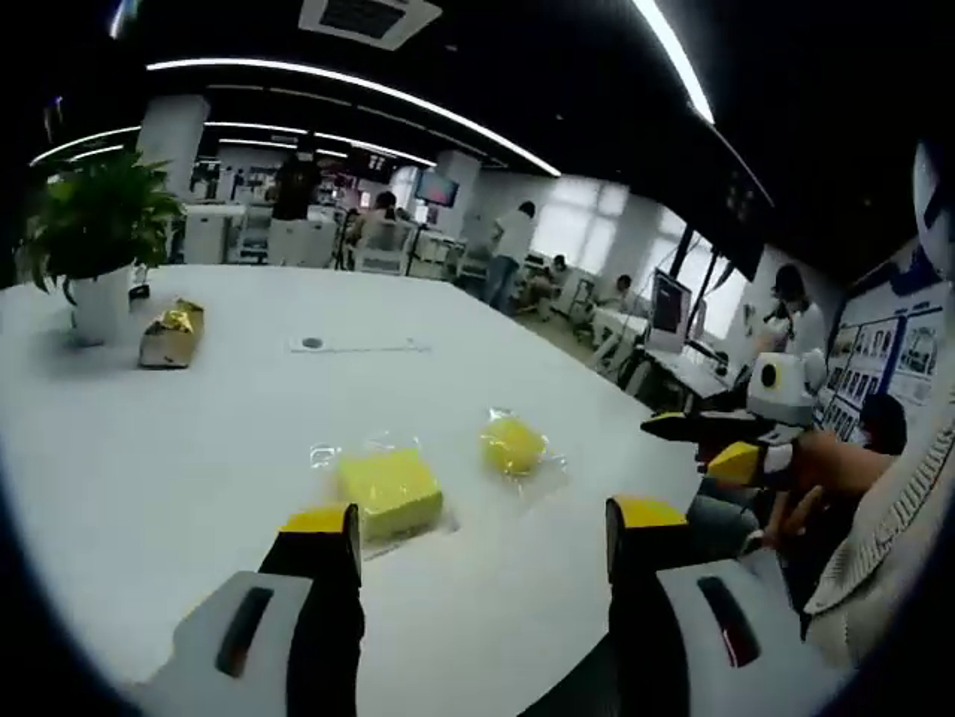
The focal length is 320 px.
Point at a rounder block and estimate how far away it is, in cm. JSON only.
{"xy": [514, 441], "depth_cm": 39.0}
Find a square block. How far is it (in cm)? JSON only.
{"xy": [387, 492], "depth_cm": 25.2}
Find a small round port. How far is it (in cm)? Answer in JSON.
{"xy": [309, 342], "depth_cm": 51.6}
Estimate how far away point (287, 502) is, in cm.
23.5
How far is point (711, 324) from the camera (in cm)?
361.5
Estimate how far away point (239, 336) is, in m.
0.442
